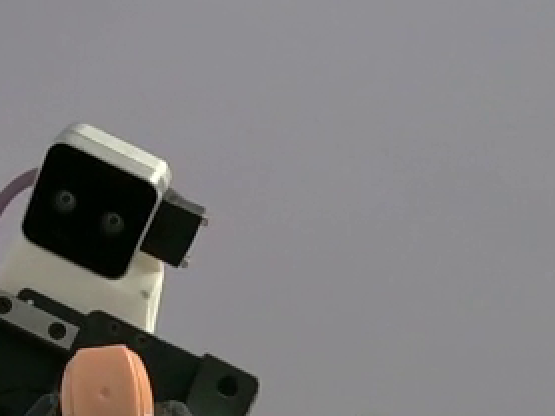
how far away is the spot at <474, 163> from the camera in this shot
(Unit: cm) -> 83.4 cm
Say the depth of the spot at <54, 365>. (Unit: cm) -> 24.9 cm
How far away does the spot at <274, 321> sit from the point where this was shot, in cm? -> 80.9 cm
